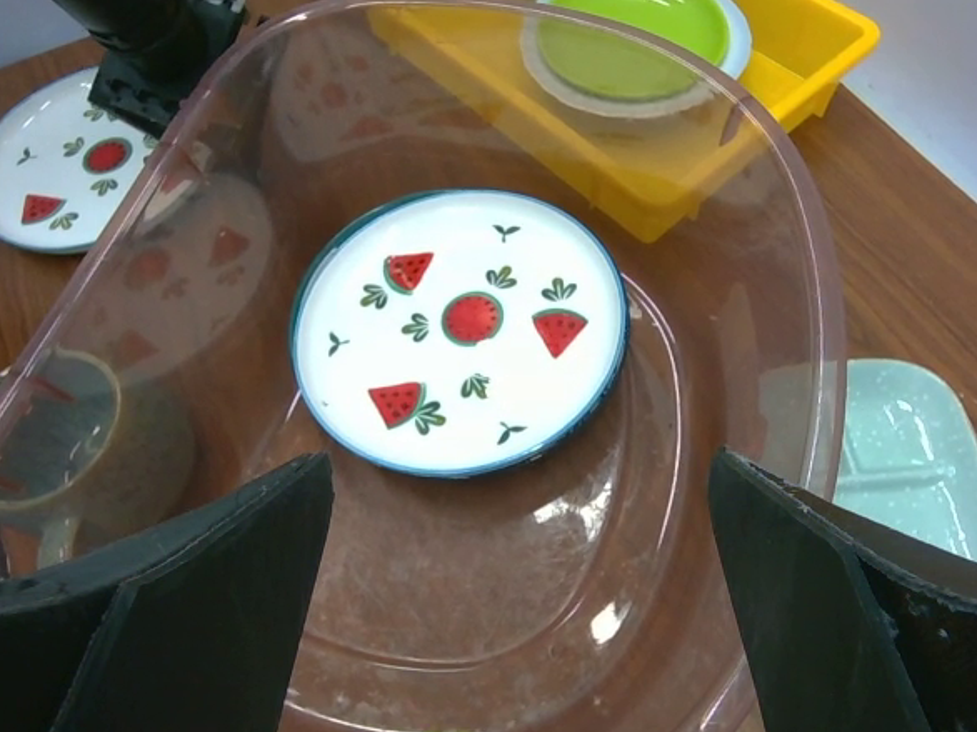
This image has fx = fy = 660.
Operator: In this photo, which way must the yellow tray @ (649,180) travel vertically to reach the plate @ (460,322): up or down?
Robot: down
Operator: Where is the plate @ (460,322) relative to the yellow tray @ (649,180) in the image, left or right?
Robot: left
